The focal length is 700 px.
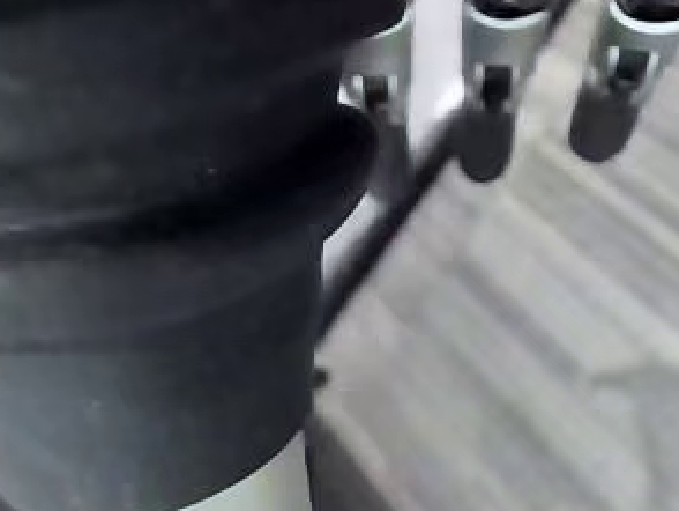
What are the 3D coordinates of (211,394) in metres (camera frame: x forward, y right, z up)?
(0.068, -0.012, -0.013)

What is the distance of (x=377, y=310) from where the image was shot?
771mm

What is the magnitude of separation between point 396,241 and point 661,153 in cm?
29.5

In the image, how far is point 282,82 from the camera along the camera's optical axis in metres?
0.056

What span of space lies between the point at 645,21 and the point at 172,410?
0.101 m

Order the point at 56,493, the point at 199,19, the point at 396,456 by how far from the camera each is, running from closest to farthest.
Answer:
1. the point at 199,19
2. the point at 56,493
3. the point at 396,456

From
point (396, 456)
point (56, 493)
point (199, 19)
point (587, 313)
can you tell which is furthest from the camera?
point (396, 456)

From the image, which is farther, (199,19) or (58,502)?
(58,502)

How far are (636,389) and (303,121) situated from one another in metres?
0.587

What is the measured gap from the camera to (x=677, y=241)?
55.9 centimetres

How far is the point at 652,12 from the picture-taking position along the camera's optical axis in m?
0.113

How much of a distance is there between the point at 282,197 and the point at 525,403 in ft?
2.045

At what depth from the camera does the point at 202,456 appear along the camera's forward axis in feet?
0.234

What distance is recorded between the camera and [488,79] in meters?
0.146

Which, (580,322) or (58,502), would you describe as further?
(580,322)

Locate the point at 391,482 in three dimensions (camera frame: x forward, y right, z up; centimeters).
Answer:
(74.0, 5.6, -24.0)

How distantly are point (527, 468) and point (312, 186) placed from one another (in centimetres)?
63.1

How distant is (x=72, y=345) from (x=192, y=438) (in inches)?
0.62

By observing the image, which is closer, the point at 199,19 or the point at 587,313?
the point at 199,19

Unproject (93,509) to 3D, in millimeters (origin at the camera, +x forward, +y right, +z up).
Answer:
(72, -23, -25)

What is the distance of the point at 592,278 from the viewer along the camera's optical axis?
0.607m

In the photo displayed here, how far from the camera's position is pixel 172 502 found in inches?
2.86

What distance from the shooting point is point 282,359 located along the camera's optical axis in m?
0.073
